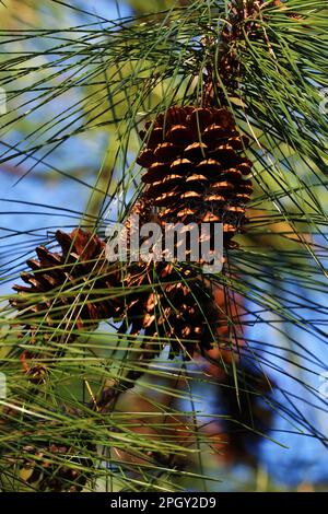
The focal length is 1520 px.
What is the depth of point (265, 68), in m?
1.08
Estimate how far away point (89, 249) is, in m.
1.11
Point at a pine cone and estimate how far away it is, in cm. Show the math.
Location: (197, 168)
Edge pixels: (170, 108), (231, 244)
Apparent span = √((231 - 170)² + (244 - 108)²) = 149 px
Physical span ≈ 10.5 cm
Depth = focal length × physical span / apparent span = 1520 × 10.5 / 149 = 107.1 cm
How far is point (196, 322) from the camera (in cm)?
110.7
